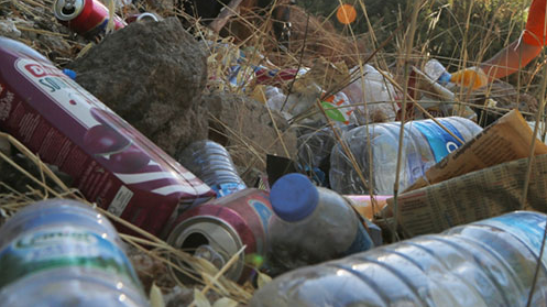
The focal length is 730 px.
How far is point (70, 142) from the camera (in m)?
0.563
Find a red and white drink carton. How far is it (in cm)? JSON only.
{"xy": [84, 140], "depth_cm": 56.4}
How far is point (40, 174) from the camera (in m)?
0.559
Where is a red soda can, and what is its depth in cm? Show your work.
Location: (228, 231)
Opposite edges: (166, 239), (269, 227)
Size in pixels = √((269 − 166)² + (239 − 227)²) = 104 px
True size ≈ 7.4 cm
Depth = focal length × true size / size in pixels = 730 × 7.4 / 104 = 51.9 cm
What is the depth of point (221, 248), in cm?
51.1
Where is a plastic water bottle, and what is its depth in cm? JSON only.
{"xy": [434, 287], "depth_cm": 46.6}
